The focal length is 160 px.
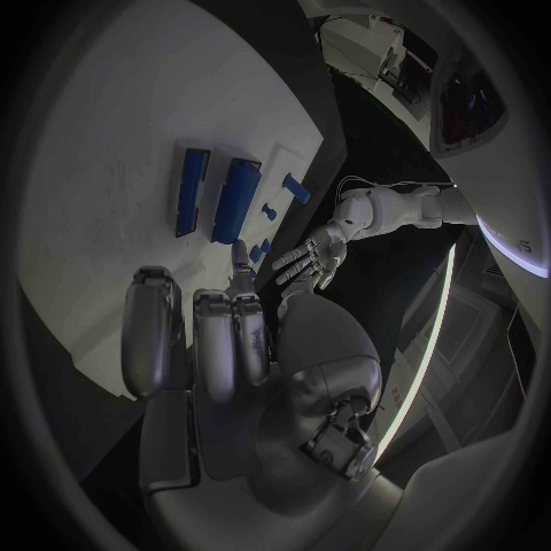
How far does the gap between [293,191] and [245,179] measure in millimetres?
125

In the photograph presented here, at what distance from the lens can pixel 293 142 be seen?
0.623 feet

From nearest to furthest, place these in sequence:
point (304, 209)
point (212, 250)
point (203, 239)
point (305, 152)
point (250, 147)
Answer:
point (250, 147) → point (203, 239) → point (212, 250) → point (305, 152) → point (304, 209)

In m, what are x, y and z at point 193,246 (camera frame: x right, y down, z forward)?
(-0.086, -0.026, 0.157)

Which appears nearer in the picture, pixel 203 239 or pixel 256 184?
pixel 256 184

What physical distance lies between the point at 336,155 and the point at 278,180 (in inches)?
14.37

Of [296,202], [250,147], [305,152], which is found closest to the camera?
[250,147]

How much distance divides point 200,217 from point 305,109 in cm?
18.0

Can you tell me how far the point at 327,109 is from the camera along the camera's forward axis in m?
0.201

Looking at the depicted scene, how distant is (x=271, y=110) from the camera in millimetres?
121

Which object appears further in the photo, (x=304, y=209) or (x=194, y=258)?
(x=304, y=209)

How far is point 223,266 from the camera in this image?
0.251 m

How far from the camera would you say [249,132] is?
12.1 cm

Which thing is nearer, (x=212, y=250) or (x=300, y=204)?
(x=212, y=250)

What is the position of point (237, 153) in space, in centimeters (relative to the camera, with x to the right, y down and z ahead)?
(-3.3, -9.3, 12.7)

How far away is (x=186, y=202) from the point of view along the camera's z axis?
0.095 metres

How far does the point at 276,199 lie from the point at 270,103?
0.141m

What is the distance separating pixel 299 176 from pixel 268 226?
0.102 meters

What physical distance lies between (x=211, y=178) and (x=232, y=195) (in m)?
0.022

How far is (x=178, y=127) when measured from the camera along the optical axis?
0.071m

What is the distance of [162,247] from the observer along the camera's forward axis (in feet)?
0.389

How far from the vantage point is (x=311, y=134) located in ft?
0.707

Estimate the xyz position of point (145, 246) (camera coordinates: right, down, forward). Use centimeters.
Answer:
(-10.3, -1.9, 10.0)
